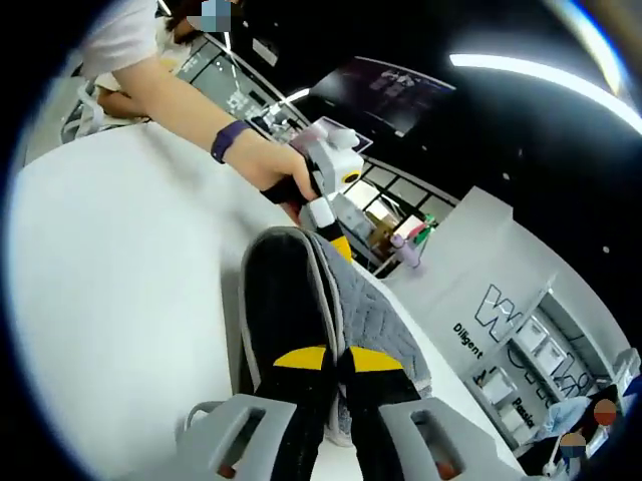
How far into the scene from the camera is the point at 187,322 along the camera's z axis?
4.10 inches

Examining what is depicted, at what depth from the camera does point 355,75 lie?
72.1 centimetres

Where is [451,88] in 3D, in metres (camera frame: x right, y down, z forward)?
(0.433, -0.600, 0.520)

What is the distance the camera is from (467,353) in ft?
6.273

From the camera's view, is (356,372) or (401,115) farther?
(401,115)

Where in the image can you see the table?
[120,281]

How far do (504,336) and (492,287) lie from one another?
63.9 centimetres

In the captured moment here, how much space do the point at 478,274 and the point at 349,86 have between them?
246.3 centimetres

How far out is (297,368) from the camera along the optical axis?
8.2cm

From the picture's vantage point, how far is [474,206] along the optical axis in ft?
7.986

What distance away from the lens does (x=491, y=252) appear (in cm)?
215.1

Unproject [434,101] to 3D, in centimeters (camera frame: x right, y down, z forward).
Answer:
(35.1, -52.3, 54.6)

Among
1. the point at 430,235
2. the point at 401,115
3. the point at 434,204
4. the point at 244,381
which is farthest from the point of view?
the point at 434,204

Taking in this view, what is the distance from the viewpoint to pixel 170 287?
0.362 feet

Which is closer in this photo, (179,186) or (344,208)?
(179,186)

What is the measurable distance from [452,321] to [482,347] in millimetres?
520

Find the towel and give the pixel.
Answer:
(376, 311)

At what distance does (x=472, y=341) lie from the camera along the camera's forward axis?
1.943 meters

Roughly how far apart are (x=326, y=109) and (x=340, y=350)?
1.005 metres
